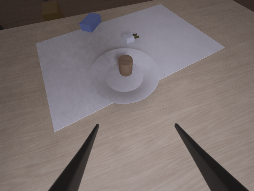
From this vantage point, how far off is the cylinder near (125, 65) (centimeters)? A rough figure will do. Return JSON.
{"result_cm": 23}
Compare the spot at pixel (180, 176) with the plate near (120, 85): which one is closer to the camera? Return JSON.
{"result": "spot at pixel (180, 176)"}
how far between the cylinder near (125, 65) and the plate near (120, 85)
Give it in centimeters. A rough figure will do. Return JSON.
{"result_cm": 5}
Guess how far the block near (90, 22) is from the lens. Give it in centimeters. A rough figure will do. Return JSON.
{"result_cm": 35}
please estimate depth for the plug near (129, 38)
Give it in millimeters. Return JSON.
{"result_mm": 314}
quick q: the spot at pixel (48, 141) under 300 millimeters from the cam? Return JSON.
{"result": true}
